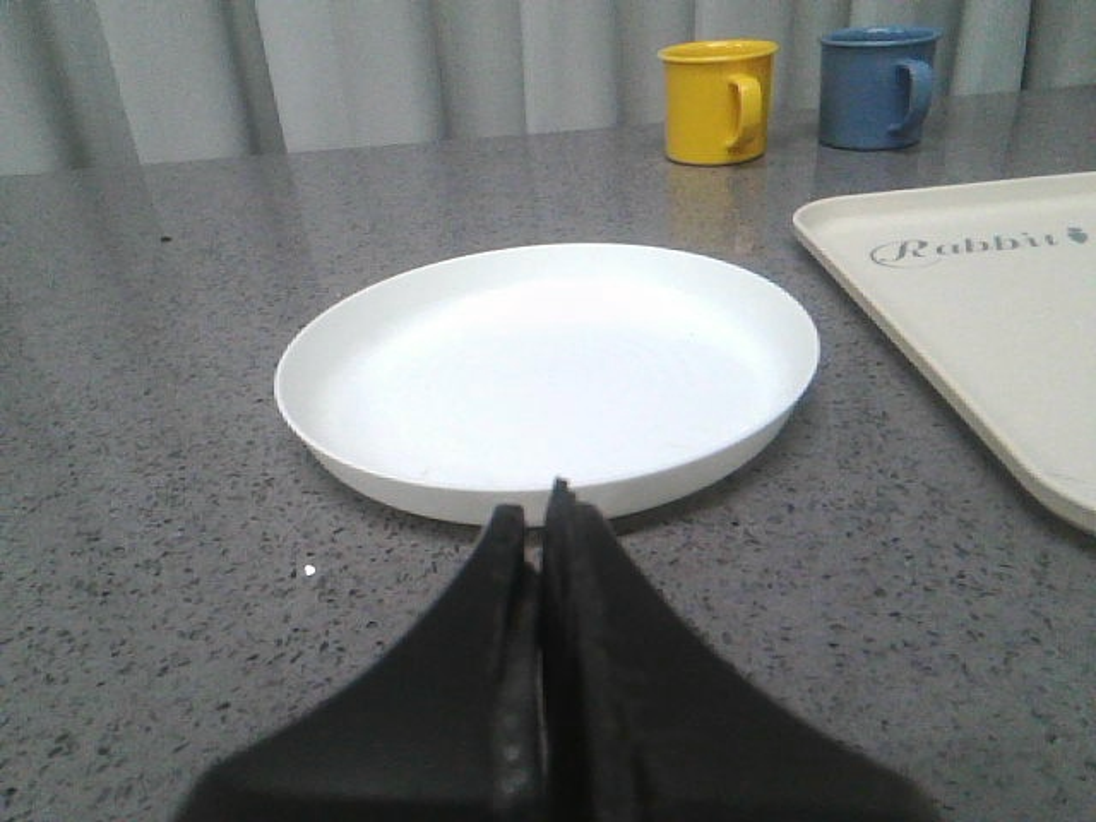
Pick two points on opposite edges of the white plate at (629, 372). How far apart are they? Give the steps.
Physical size ≈ 16.9 cm
Edge pixels: (283, 413), (818, 354)
Size in pixels = √((818 - 283)² + (413 - 354)²) = 538 px
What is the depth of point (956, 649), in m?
0.184
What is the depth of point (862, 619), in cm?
19.4
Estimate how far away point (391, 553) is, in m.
0.229
